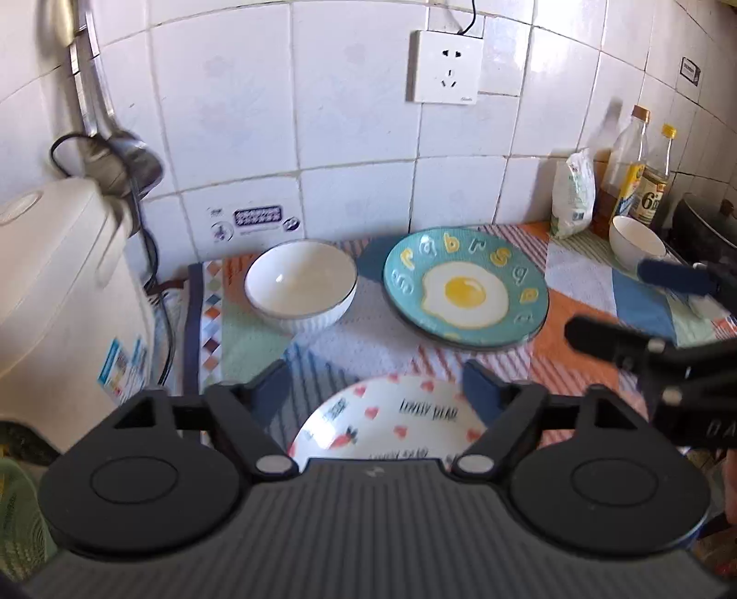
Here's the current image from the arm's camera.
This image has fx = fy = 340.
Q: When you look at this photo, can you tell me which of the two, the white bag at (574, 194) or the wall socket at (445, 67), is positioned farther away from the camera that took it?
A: That's the white bag.
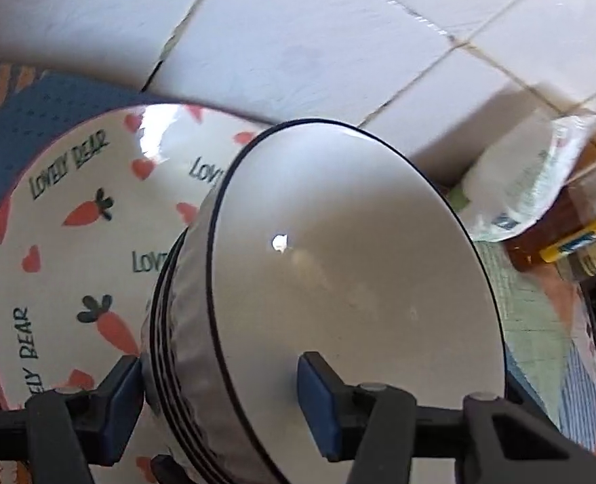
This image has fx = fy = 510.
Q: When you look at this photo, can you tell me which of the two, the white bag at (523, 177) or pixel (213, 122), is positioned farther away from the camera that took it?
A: That's the white bag at (523, 177).
